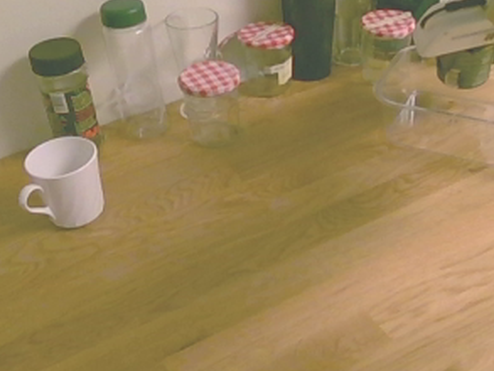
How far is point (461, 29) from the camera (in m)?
0.73
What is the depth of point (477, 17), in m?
0.72
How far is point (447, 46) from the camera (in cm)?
76.5
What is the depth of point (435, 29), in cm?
72.9
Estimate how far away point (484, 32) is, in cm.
75.6
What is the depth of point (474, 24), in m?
0.72
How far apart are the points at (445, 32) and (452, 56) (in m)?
0.10
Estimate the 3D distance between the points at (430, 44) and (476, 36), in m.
0.06
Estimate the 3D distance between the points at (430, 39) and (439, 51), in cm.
3.8
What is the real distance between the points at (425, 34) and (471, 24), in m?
0.05
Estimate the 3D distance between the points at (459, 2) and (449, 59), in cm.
12.7
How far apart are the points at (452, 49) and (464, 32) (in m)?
0.04
